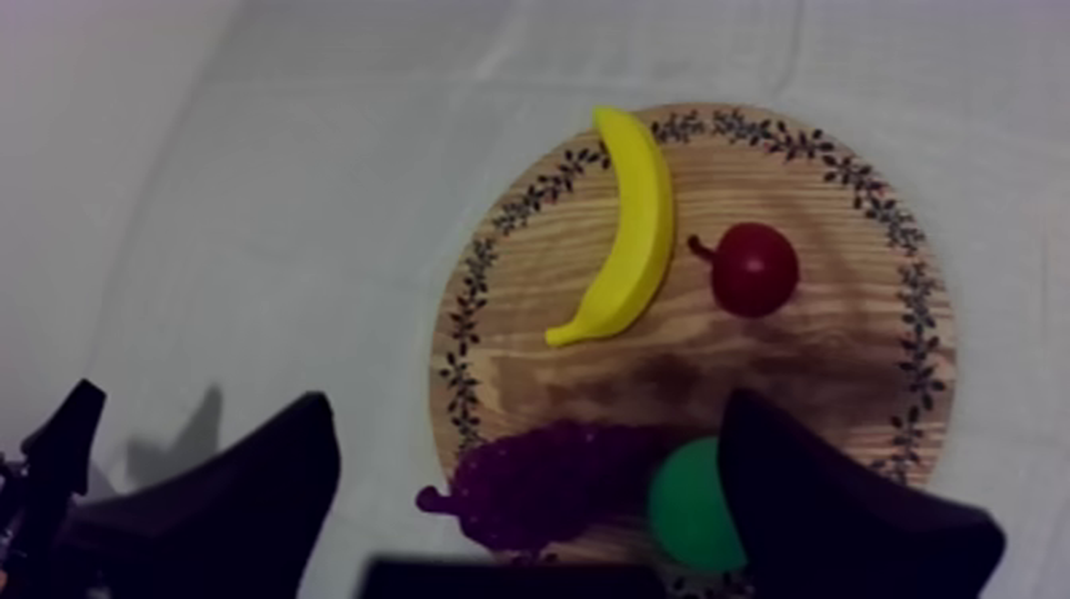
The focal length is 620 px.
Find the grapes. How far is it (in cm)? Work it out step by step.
Location: (550, 480)
Opposite edges: (455, 514), (669, 446)
Size in pixels = √((669 − 455)² + (514 − 446)²) = 225 px
True size ≈ 12.2 cm
Distance = focal length × true size / size in pixels = 620 × 12.2 / 225 = 33.6 cm
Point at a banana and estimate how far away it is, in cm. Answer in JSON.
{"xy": [624, 225], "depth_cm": 33.7}
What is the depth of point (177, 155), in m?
0.626
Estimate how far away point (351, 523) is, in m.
0.389
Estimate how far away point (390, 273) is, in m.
0.435
